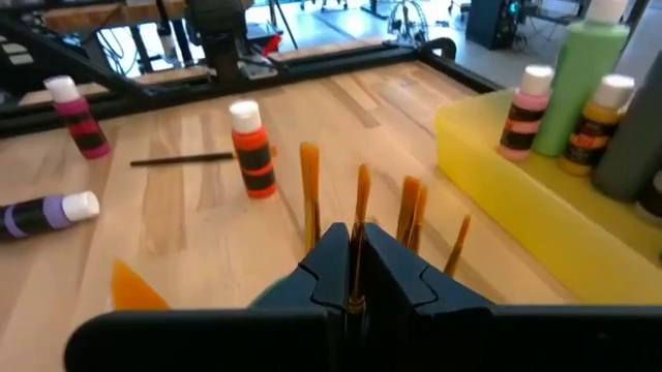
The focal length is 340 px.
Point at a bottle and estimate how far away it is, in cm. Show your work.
Pixel: (528, 107)
Opposite edges: (511, 107), (541, 117)
Apparent span = √((541 − 511)² + (117 − 107)²) = 32 px
True span ≈ 3.1 cm
Distance from the camera = focal length × true span / apparent span = 340 × 3.1 / 32 = 32.9 cm
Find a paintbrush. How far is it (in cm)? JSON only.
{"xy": [453, 258], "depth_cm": 28.3}
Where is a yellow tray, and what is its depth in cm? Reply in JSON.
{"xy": [580, 230], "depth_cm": 22.5}
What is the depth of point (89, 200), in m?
0.334
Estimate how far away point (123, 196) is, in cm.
37.0
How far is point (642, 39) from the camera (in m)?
3.078
